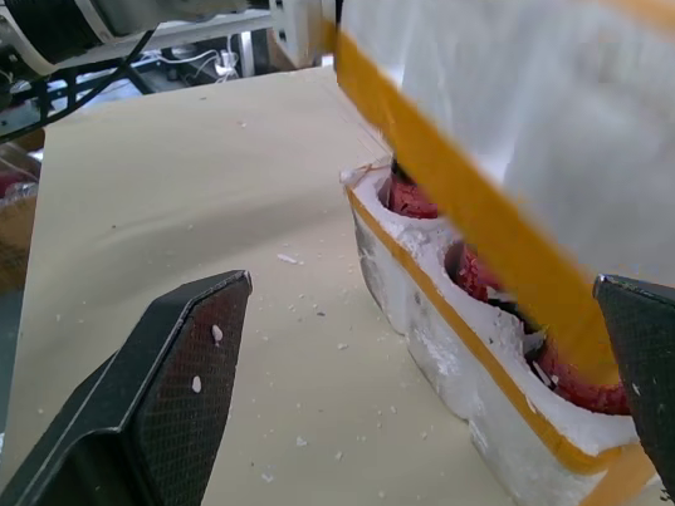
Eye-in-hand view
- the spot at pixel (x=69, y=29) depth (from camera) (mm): 315
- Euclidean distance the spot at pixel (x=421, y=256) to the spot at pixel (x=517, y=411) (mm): 106
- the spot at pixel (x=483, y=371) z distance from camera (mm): 252
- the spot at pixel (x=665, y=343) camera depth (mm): 76
